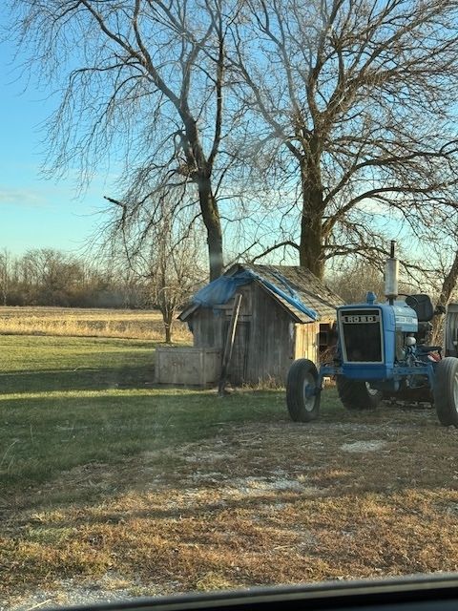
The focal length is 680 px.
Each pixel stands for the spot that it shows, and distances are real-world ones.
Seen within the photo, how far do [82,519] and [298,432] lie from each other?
4600 millimetres

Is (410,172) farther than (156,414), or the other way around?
(410,172)

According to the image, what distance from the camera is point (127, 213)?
59.1 ft

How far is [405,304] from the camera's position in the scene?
11.5m

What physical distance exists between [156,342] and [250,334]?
1710 centimetres

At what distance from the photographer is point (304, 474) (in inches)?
262

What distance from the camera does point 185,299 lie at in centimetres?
2678

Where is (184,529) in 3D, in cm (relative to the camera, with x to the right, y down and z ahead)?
(-32, 162, 495)

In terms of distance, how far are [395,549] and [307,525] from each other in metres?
0.77

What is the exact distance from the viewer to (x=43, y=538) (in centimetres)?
470

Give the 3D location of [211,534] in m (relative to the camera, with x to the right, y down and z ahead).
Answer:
(-0.12, 1.62, 4.84)

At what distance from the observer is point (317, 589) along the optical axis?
2.01m

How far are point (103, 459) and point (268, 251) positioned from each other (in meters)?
13.9

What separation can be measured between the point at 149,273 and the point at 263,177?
4.37 m

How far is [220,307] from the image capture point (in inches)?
708

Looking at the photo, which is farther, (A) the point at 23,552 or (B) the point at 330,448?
(B) the point at 330,448

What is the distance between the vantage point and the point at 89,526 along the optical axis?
496 cm

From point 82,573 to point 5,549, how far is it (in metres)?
0.72

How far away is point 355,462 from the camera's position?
283 inches

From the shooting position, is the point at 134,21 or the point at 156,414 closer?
the point at 156,414

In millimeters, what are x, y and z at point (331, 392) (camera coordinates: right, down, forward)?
(2261, 1925, 15070)

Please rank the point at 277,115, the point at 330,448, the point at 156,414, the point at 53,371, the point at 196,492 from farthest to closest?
the point at 53,371 → the point at 277,115 → the point at 156,414 → the point at 330,448 → the point at 196,492

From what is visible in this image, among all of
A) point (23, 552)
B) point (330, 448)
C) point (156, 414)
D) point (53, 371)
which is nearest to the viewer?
point (23, 552)
